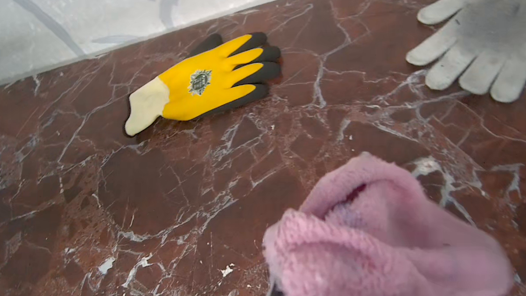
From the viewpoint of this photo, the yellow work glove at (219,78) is 42 centimetres away.
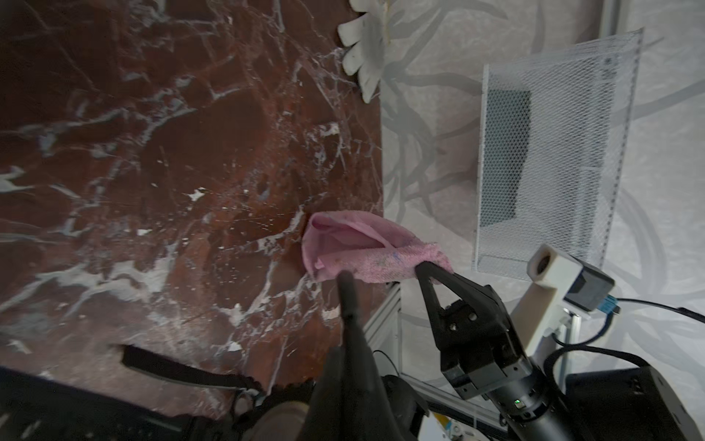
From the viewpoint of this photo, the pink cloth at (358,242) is 29 centimetres away.
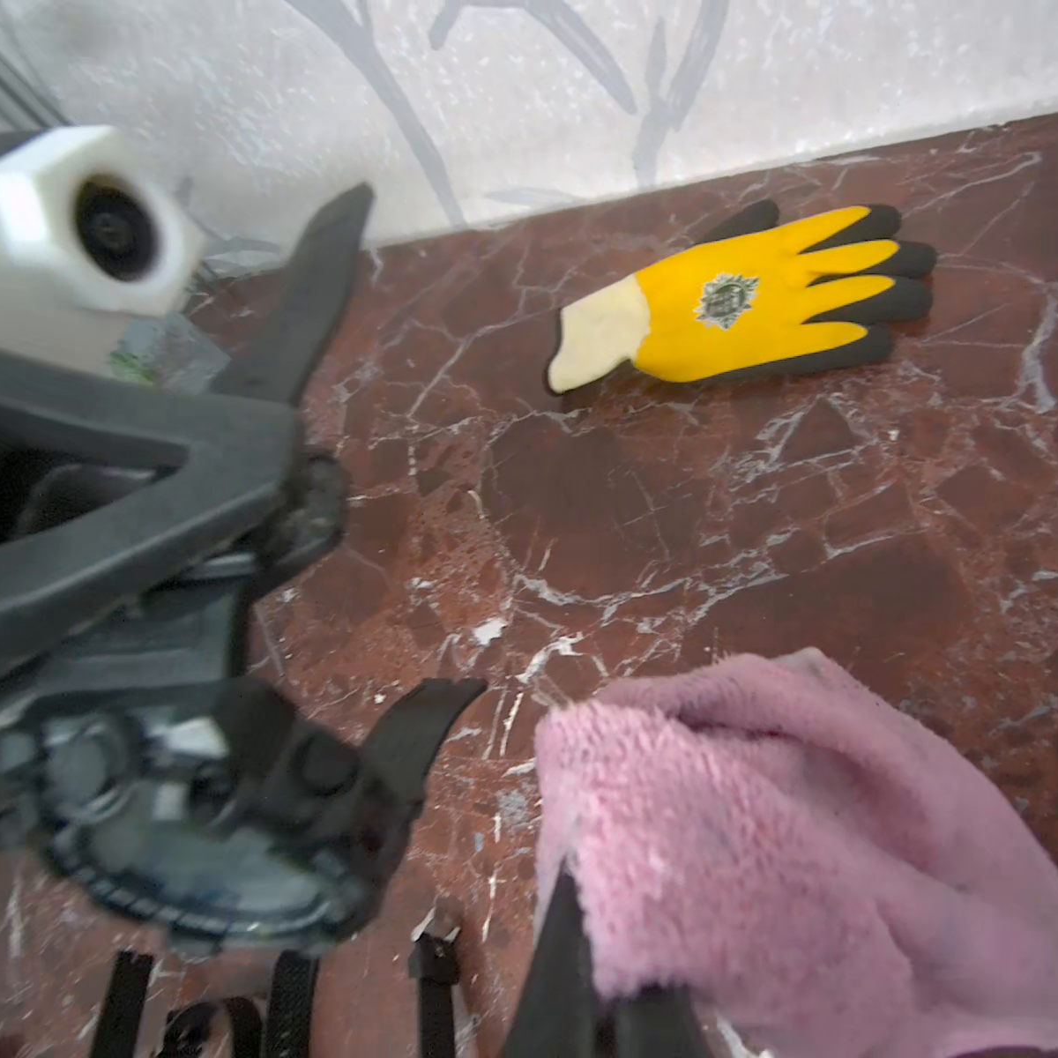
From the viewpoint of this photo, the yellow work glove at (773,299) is 37 centimetres away.
